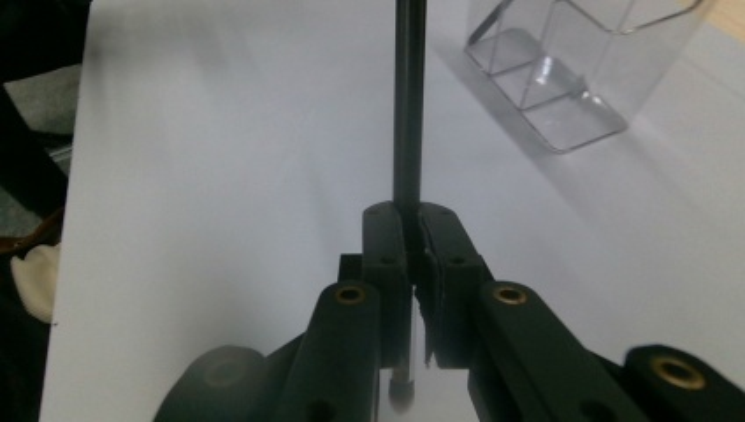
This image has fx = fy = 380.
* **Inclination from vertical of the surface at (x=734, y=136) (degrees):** 90
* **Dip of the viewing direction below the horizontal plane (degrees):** 58
